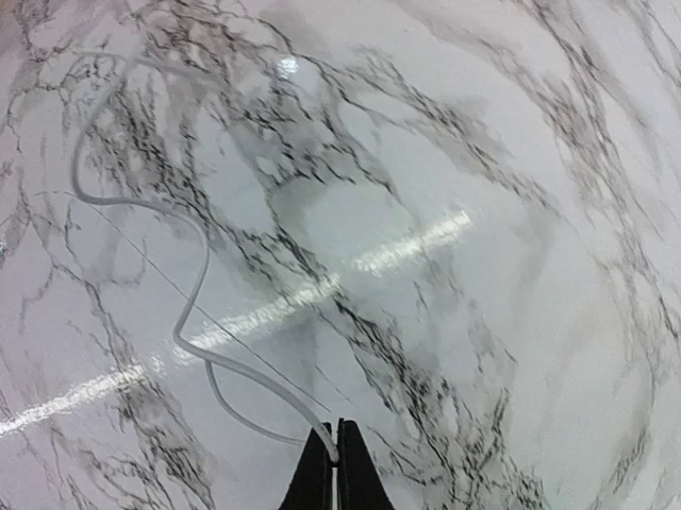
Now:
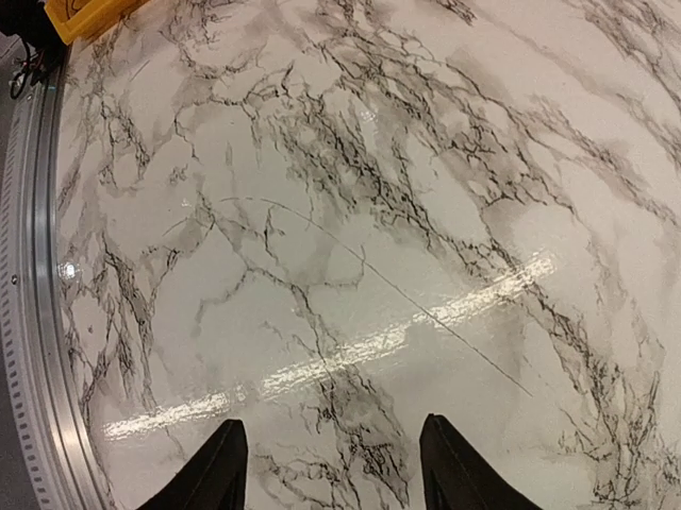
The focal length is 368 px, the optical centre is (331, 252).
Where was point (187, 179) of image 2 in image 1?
[12, 173]
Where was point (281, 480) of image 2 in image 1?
[104, 475]
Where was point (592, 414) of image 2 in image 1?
[411, 435]
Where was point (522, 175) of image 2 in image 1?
[326, 147]
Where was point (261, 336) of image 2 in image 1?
[67, 334]
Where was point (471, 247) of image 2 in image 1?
[254, 237]
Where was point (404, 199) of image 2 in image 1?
[186, 184]
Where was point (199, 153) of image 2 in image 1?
[22, 146]
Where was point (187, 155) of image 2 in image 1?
[14, 148]
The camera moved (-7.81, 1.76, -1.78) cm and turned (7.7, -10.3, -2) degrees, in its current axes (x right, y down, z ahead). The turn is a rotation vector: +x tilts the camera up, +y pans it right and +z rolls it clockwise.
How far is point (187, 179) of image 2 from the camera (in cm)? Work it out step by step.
In image 1: (12, 173)
Lens distortion: too large to triangulate
Estimated depth ≈ 23.7 cm
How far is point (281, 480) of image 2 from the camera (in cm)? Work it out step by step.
In image 1: (104, 475)
Lens distortion: too large to triangulate
Estimated depth ≈ 17.5 cm
